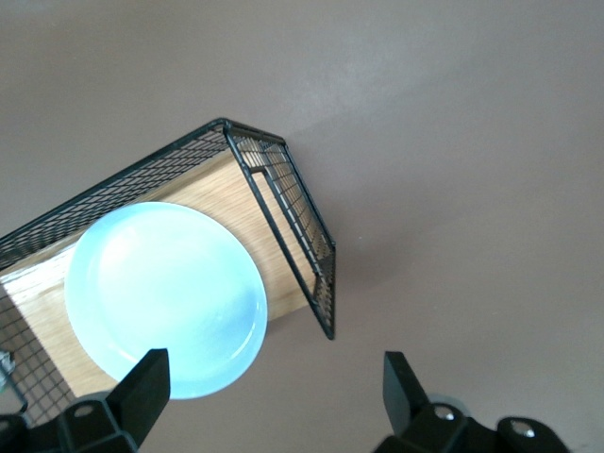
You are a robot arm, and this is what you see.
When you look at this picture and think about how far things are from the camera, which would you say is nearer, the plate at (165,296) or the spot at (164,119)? the plate at (165,296)
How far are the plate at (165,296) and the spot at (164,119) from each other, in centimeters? approx. 24.6cm
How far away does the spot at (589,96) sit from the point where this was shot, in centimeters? approx. 41.9cm
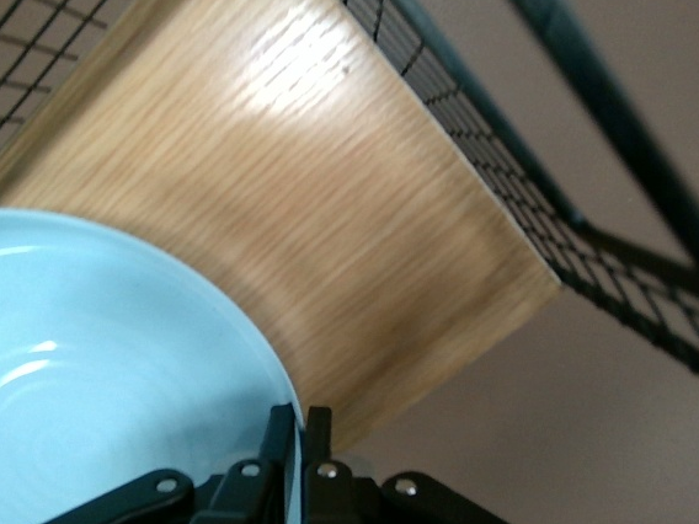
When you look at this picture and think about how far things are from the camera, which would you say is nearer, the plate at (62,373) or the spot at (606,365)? the plate at (62,373)
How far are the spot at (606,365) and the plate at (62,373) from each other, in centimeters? approx. 33.2cm
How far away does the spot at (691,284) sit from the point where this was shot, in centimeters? approx. 7.5cm
